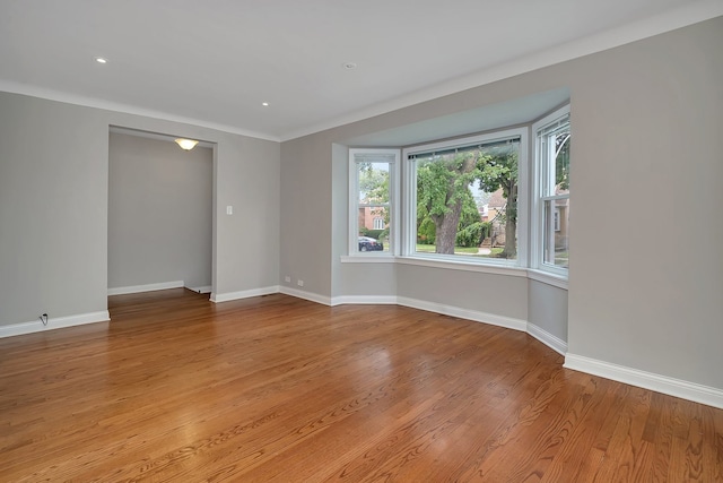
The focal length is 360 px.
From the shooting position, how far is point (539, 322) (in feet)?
12.2

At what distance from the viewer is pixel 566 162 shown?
3502 millimetres

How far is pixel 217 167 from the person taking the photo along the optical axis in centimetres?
534

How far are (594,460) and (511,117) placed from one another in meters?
3.13

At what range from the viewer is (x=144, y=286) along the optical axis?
20.6 ft

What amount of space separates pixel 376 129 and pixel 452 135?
0.98m

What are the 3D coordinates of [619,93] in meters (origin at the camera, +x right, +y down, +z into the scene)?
(1.93, -1.11, 2.71)

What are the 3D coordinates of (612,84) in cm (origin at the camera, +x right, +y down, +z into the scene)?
(190, -118, 273)

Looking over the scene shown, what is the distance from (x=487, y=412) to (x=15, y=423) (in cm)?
287

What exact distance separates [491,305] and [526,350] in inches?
35.6

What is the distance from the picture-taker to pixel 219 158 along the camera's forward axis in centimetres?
536

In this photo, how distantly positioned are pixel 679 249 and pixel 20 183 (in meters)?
5.94

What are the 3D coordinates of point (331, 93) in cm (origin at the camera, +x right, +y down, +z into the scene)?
(-33, -161, 395)

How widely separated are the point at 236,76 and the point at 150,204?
3.82 metres

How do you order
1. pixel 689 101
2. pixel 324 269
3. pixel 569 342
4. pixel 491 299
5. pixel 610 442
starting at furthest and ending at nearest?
pixel 324 269
pixel 491 299
pixel 569 342
pixel 689 101
pixel 610 442

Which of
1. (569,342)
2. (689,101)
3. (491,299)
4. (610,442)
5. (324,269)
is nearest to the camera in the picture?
(610,442)

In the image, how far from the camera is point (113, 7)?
2.36 m

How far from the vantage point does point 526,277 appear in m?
3.98

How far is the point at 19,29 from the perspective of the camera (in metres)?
2.65

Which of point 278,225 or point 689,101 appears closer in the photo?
point 689,101

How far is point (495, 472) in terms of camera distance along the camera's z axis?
1761mm

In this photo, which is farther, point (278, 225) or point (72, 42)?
point (278, 225)
